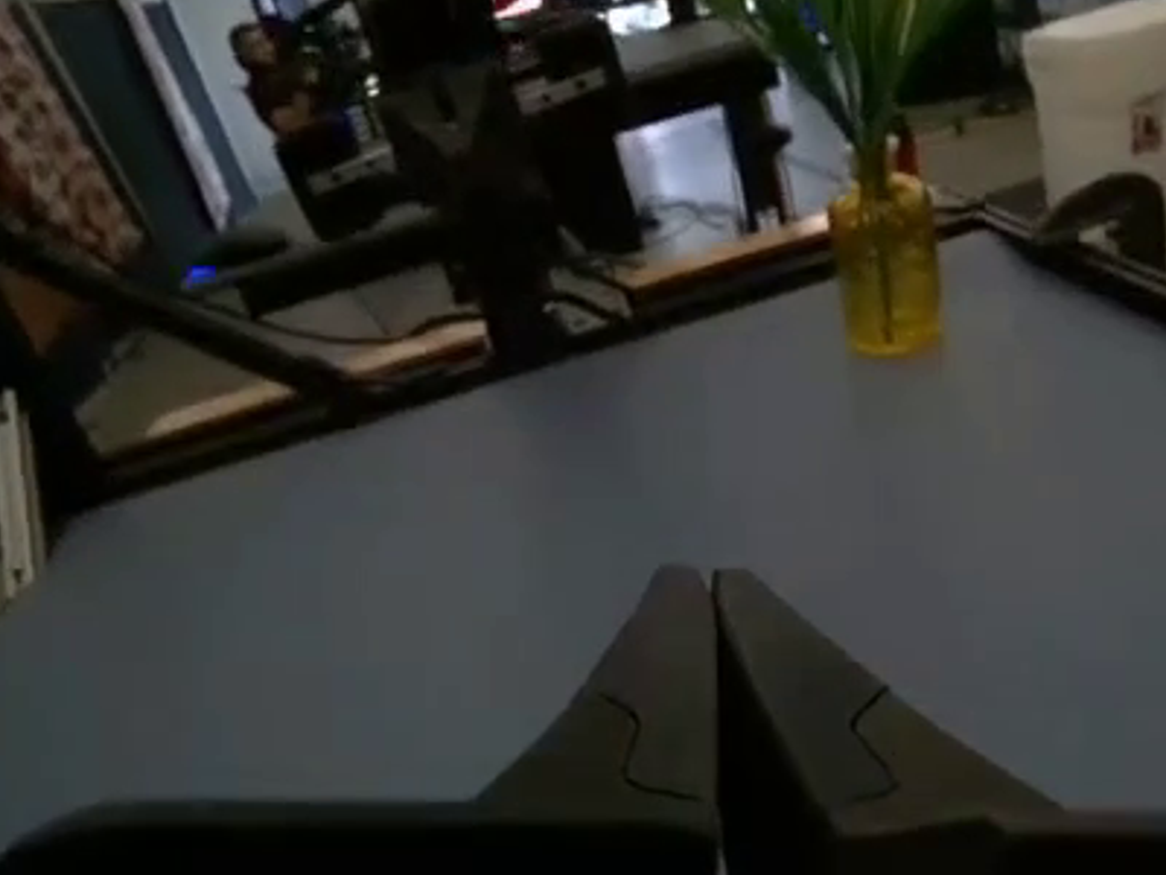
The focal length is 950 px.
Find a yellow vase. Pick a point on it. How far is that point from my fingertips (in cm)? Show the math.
Where the fingertips would meet: at (712, 607), depth ≈ 10.9 cm
Yellow vase: at (890, 263), depth ≈ 57.3 cm
Ahead = object depth - fingertip depth = 57.3 - 10.9 = 46.4 cm
Right of the fingertips ≈ 15.3 cm
Down from the fingertips ≈ -12.9 cm
Total distance = sqrt(ahead^2 + right^2 + down^2) = sqrt(46.4^2 + 15.3^2 + (-12.9)^2) = 50.5 cm
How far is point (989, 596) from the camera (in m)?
0.39
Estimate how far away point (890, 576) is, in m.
0.41
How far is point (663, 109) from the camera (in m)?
1.07
